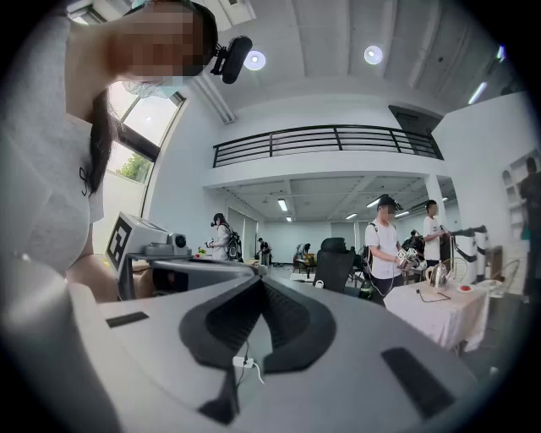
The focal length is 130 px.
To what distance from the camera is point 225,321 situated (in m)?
0.066

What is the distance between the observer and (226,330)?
0.066 m

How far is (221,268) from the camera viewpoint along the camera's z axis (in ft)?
0.403

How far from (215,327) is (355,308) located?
0.082m

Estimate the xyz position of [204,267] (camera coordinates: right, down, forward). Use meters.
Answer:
(-0.063, 0.051, 0.121)

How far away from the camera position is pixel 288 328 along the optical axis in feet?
0.228

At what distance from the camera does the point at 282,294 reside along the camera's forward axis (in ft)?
0.272

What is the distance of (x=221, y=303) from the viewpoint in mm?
67

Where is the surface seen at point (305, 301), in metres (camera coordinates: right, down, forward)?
(0.025, 0.052, 0.070)

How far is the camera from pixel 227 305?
0.071 meters

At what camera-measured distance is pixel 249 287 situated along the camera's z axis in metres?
0.097

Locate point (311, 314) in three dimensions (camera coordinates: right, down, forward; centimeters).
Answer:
(2.4, 5.1, 5.7)

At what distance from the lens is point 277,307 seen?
0.087 metres
